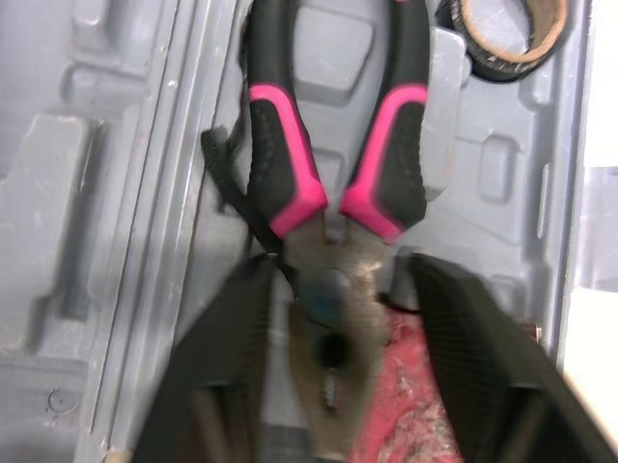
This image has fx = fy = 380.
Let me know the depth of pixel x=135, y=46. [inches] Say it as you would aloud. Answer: four inches
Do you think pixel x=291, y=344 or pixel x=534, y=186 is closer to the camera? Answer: pixel x=291, y=344
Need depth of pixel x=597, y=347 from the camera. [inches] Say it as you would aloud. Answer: five inches
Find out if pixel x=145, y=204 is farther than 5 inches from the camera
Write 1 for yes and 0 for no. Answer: 0
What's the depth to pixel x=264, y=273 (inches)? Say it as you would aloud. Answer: three inches
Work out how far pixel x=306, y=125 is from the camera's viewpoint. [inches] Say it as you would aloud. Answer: five inches
